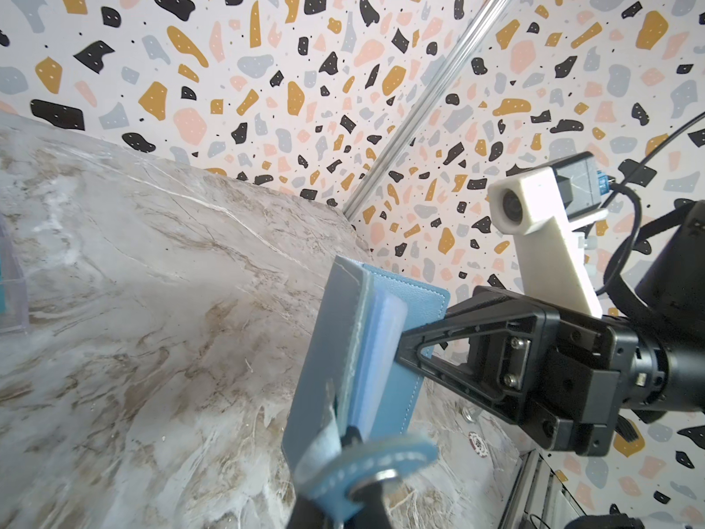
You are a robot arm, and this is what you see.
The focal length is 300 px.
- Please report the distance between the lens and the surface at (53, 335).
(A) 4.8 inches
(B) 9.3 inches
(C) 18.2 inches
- (B)
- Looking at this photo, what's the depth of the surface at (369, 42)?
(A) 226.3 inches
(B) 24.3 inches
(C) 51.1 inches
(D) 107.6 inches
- (B)
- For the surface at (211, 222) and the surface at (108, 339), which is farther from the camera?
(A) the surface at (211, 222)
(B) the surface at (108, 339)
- (A)
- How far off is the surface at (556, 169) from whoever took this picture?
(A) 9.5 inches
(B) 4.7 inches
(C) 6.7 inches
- (C)
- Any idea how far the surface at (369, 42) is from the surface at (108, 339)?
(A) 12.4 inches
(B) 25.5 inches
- (B)
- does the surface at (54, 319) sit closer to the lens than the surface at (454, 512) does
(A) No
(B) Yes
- (B)
